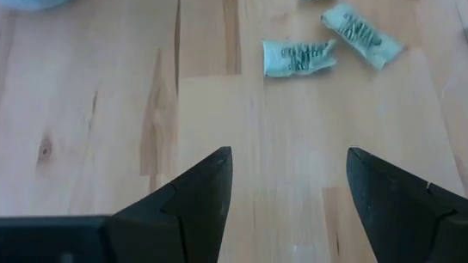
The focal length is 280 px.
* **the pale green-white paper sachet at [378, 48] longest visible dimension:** 2.2 inches
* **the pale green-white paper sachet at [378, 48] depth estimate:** 7.6 inches
